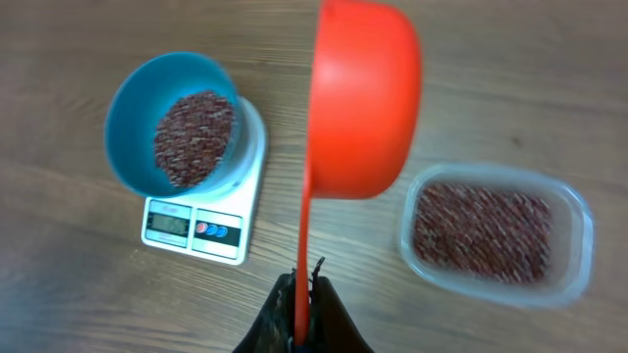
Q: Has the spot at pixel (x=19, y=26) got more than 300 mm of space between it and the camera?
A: Yes.
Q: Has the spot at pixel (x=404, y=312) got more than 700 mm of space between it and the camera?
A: No.
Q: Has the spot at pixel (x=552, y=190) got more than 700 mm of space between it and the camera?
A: No.
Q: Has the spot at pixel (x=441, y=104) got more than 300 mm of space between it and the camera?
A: Yes.
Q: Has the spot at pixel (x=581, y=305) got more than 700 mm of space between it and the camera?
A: No.
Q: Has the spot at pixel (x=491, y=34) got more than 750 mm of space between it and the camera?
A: No.
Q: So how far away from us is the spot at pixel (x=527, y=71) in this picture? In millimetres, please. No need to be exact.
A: Around 373 mm.
